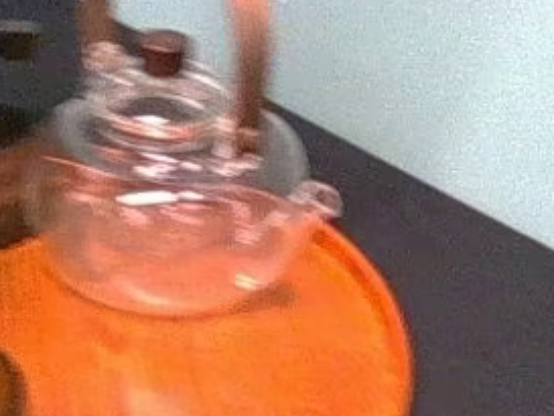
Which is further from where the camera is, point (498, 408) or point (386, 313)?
point (386, 313)

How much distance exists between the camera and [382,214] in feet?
1.686

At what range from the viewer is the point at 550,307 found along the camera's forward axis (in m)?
0.436

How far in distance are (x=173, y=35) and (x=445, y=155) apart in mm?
231

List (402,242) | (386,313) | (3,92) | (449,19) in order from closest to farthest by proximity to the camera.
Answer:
(386,313)
(402,242)
(449,19)
(3,92)

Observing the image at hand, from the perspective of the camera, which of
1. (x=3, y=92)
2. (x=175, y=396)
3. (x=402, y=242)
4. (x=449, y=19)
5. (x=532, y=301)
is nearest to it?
(x=175, y=396)

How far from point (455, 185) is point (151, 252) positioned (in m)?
0.253

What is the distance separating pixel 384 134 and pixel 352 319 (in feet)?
0.701

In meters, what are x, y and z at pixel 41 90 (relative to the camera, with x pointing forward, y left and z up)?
(0.644, 0.185, 0.090)

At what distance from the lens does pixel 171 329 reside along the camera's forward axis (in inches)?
15.23

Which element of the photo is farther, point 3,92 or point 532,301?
point 3,92

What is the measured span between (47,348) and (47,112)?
0.922 ft

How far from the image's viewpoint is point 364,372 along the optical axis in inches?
14.51

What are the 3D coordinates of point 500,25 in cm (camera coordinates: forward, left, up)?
(49.4, -13.2, 10.6)

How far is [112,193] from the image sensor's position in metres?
0.373

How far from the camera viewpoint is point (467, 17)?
51.0 centimetres

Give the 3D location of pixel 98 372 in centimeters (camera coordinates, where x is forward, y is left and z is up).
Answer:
(35.6, 8.1, -7.5)

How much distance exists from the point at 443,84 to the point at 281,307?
0.210 m

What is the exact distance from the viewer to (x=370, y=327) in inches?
15.72

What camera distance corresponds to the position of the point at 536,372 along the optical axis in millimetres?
385

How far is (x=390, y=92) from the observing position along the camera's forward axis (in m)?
0.573

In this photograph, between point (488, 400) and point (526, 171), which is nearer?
point (488, 400)

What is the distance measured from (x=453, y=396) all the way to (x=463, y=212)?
0.184m
